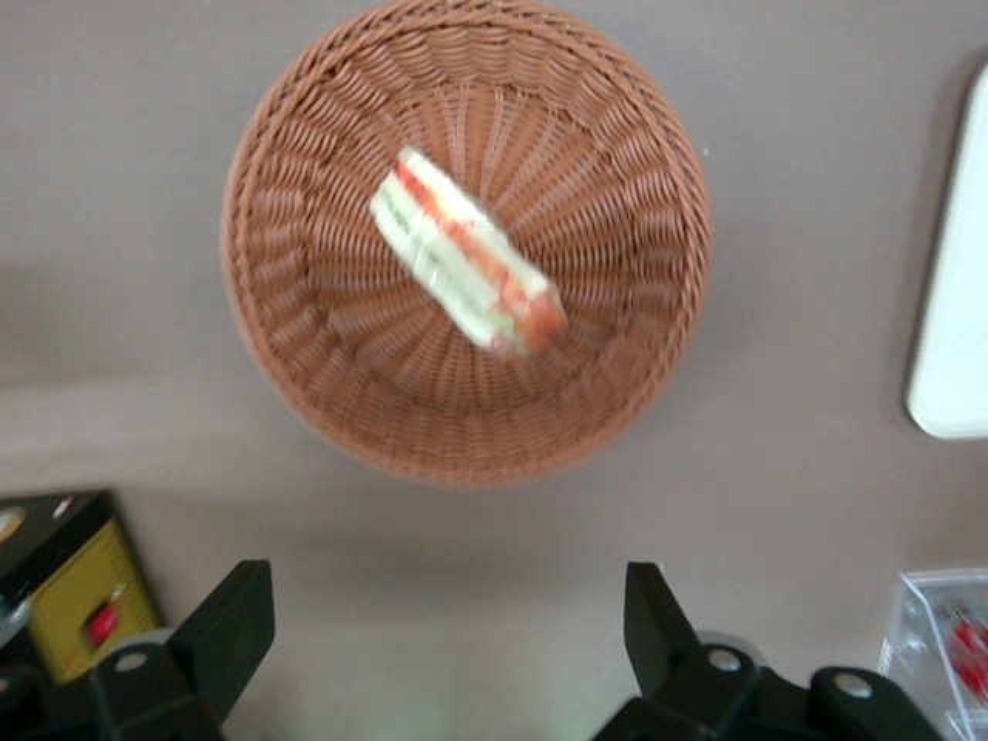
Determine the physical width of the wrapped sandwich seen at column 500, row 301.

I'd estimate 50 mm.

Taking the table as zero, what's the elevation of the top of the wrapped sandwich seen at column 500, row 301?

Its top is 130 mm up.

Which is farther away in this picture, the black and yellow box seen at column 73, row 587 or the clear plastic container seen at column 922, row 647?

It's the clear plastic container.

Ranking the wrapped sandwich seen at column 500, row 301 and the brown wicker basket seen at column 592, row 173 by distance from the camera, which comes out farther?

The brown wicker basket, I'd say.

